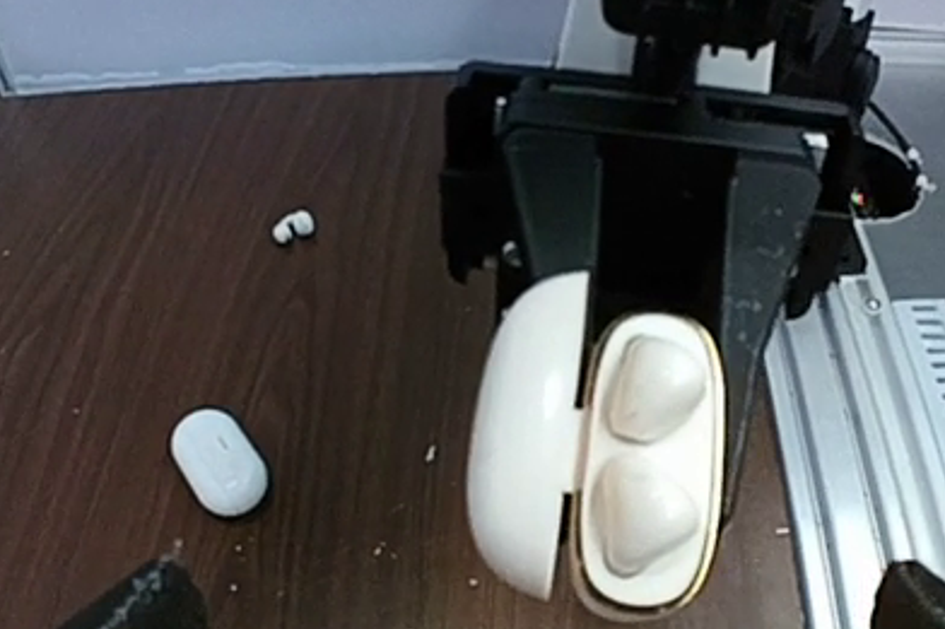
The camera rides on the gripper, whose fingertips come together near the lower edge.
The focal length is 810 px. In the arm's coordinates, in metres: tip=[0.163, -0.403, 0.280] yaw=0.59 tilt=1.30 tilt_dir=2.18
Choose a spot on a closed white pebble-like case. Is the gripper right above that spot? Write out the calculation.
Closed white pebble-like case: pixel (220, 461)
Going straight down, the gripper lands: below the picture
Error right in the picture ≈ -0.176 m
Error up in the picture ≈ 0.166 m
Picture right, in the arm's axes = (cos(yaw), sin(yaw)) = (cos(0.59), sin(0.59)) = (0.831, 0.556)
Picture up, in the arm's axes = (-sin(yaw), cos(yaw)) = (-0.556, 0.831)
Move = error right · picture right + error up · picture up = -0.176 · (0.831, 0.556) + 0.166 · (-0.556, 0.831) = (-0.239, 0.040) m
Goal = tip + move = (0.163, -0.403) + (-0.239, 0.040) = (-0.076, -0.363) m
Length of the move = √((-0.239)² + 0.040²) = 0.242 m
Lined up (within 0.02 m)? 0.242 ≥ 0.02, so no
